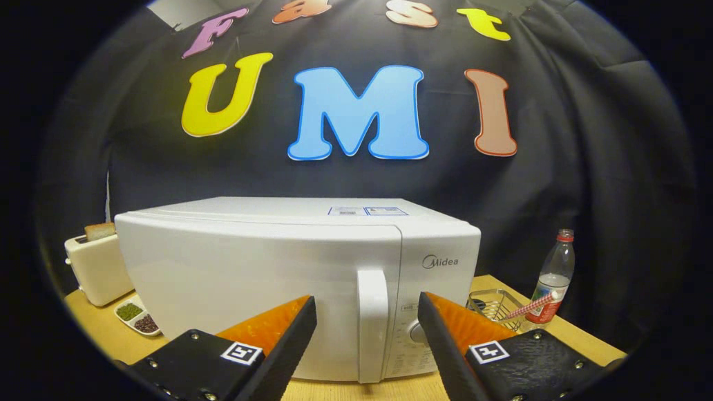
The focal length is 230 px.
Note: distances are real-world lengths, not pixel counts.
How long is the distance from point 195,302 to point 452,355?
221 mm

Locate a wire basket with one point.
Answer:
(497,304)

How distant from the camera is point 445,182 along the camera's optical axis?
50.1 centimetres

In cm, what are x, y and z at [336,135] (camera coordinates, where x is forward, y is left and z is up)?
(50.6, 4.8, 17.4)

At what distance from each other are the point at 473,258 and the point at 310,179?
417 millimetres

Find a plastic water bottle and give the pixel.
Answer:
(555, 275)

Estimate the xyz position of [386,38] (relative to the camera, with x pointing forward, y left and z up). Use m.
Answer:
(0.504, -0.080, 0.558)

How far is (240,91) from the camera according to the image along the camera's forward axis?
0.510 m

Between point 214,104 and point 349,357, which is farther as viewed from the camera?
point 214,104

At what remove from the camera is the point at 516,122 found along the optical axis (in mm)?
491

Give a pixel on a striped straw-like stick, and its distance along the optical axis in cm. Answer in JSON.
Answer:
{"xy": [532, 306], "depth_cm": 18.9}

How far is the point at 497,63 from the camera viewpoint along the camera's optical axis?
1.615ft

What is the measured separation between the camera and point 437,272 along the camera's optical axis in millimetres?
161

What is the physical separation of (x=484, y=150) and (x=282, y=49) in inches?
26.49

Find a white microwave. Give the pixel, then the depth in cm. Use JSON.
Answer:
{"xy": [266, 275], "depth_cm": 15.6}

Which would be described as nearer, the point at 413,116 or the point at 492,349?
the point at 492,349

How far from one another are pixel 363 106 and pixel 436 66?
0.267 metres

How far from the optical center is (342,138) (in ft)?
1.658

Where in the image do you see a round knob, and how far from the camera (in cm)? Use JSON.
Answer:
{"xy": [414, 330], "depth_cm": 16.4}

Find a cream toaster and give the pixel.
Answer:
(97, 265)

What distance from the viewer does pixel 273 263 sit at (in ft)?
0.509

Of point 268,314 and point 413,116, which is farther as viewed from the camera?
point 413,116

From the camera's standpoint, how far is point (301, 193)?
51.3 cm
